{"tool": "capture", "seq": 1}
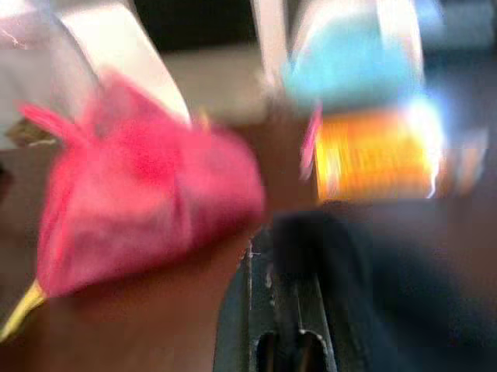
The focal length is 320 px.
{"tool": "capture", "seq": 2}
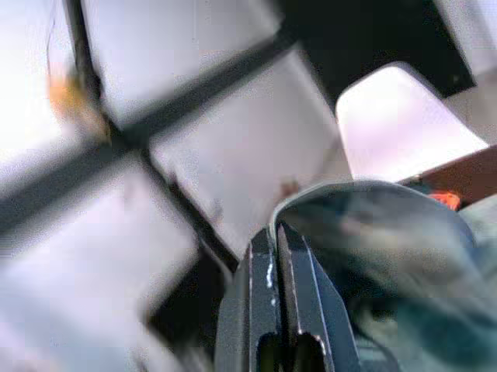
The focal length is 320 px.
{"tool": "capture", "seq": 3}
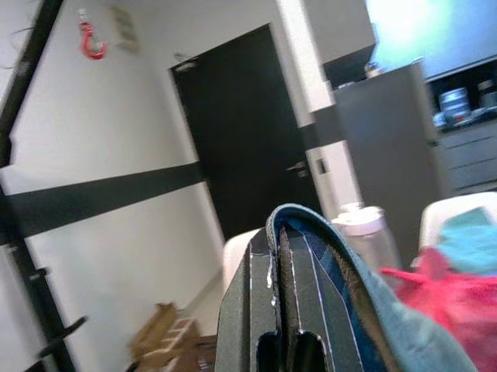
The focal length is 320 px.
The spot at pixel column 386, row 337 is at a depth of 0.092 meters.
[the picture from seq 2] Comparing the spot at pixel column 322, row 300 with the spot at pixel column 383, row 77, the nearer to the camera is the spot at pixel column 322, row 300.
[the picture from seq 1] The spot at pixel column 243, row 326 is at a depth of 0.065 meters.
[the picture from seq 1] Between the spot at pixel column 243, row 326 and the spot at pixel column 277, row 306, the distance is 0.008 meters.
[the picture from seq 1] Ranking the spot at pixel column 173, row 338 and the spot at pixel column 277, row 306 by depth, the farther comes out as the spot at pixel column 173, row 338.
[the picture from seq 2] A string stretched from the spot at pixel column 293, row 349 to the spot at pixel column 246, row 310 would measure 0.012 meters.
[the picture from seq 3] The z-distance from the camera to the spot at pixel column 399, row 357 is 0.089 meters.
